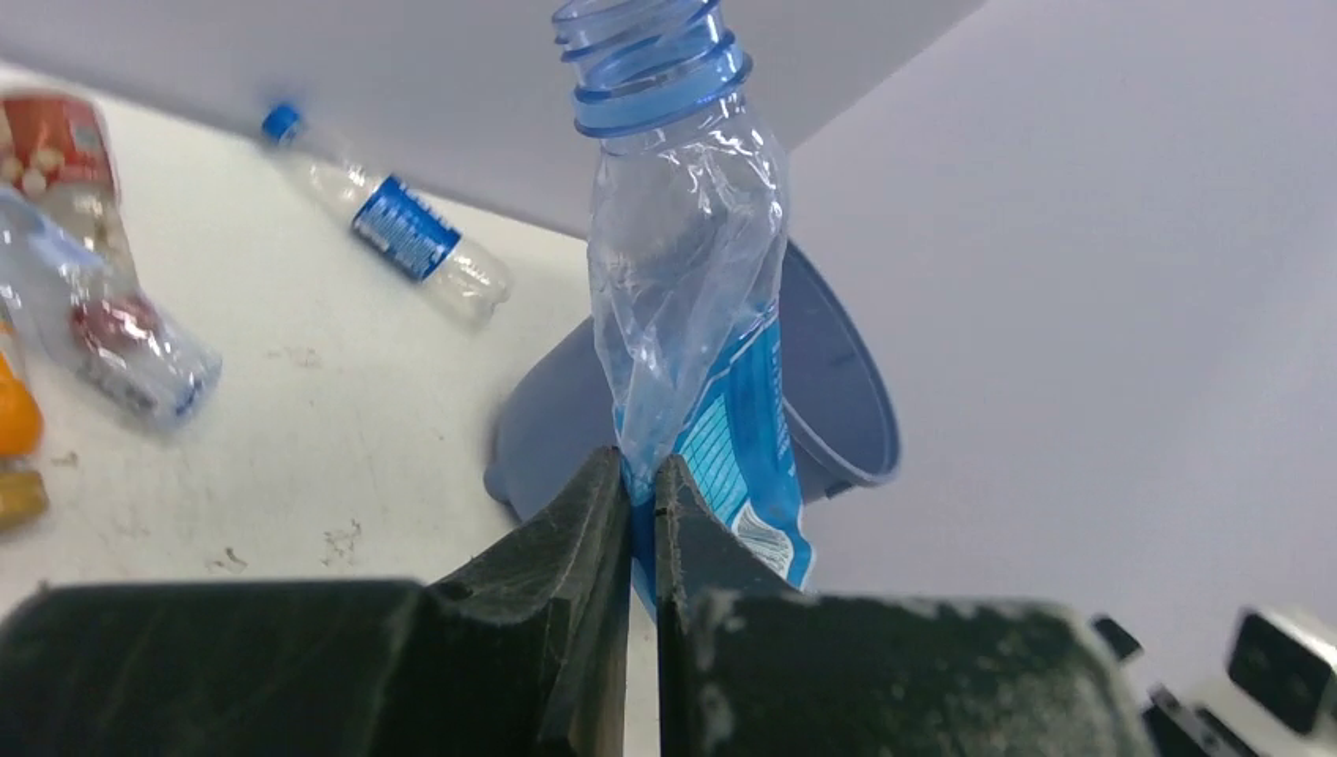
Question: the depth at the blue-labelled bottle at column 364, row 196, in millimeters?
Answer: 573

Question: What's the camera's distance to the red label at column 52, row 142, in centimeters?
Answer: 37.3

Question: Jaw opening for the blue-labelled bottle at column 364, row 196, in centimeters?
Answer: 5.6

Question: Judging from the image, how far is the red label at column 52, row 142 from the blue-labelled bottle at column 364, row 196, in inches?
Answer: 8.6

